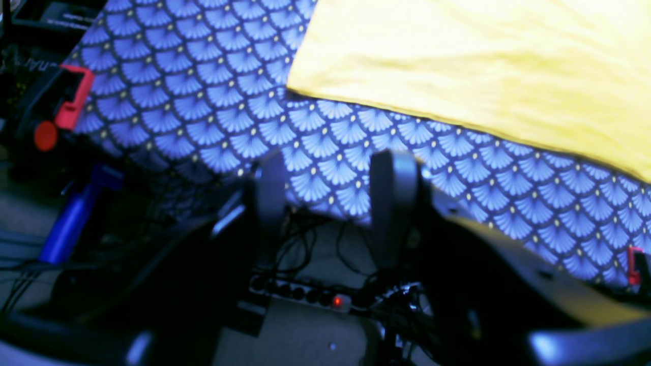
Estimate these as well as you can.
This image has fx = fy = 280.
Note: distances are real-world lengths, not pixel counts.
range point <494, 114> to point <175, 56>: 31 centimeters.
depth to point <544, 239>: 23 centimeters.
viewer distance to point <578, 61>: 29 centimeters.
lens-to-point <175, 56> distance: 26 centimeters.
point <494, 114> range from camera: 26 centimeters.
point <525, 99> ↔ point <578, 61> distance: 9 centimeters.
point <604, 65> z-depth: 29 centimeters.
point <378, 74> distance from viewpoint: 27 centimeters.
